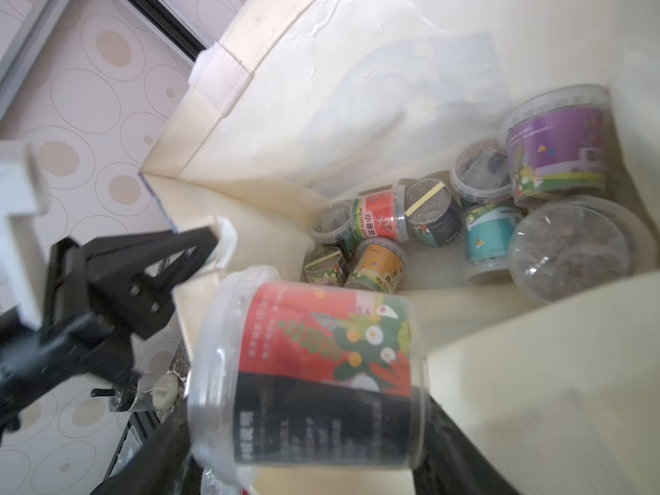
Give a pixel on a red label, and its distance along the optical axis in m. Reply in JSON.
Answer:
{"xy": [307, 376], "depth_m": 0.068}

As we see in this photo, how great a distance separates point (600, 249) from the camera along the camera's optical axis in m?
0.200

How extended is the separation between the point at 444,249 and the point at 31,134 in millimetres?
676

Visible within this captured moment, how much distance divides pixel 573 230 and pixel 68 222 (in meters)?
0.721

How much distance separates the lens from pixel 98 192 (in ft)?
1.677

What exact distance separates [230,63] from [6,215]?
15.6 centimetres

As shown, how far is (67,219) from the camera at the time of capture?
48.2 centimetres

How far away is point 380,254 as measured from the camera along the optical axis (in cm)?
33.7

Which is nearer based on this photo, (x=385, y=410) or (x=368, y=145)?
(x=385, y=410)

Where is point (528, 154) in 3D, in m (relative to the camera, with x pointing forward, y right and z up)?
(0.233, 0.156, 0.069)

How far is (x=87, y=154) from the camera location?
490 mm

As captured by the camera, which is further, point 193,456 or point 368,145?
point 368,145

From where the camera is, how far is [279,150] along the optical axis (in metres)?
0.268

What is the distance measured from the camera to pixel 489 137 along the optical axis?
0.940ft

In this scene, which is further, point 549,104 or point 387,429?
point 549,104

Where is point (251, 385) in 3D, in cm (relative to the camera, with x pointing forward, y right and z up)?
(6.6, -1.9, -3.1)

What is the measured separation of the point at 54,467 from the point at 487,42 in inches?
36.86

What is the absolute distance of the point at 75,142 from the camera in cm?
47.4
